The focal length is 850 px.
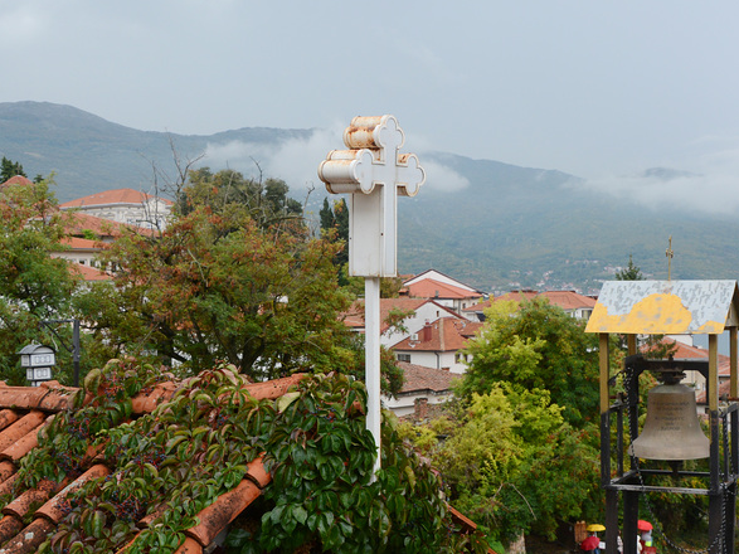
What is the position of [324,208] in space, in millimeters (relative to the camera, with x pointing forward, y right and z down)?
(57413, -2910, -4528)

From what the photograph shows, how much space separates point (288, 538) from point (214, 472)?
42cm

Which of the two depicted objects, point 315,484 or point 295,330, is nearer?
point 315,484

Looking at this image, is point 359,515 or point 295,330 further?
point 295,330

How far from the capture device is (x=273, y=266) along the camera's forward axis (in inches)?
1012

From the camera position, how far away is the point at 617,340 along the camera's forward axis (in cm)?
3194

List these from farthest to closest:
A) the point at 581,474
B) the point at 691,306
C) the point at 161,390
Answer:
the point at 581,474, the point at 691,306, the point at 161,390

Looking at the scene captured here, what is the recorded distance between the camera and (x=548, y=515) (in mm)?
23258

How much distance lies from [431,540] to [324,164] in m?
1.94

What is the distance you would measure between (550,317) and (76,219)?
17.8 meters

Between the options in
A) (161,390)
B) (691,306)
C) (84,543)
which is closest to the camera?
(84,543)

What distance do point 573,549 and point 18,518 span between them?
23900mm

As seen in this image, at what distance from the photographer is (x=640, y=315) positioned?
237 inches

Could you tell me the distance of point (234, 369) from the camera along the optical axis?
4389 millimetres

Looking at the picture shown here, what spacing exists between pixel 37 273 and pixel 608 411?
23879 mm

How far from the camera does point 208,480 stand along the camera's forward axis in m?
3.61

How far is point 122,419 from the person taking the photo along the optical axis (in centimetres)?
435

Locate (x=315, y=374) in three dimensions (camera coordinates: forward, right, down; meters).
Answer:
(3.99, -0.24, 0.45)

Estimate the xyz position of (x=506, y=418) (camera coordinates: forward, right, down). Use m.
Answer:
(23.52, 3.84, 3.97)

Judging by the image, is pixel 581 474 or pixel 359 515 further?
pixel 581 474

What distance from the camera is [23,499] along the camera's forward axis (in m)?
4.02

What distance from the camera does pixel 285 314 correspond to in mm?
25509

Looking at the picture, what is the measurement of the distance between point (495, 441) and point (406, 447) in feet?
61.4
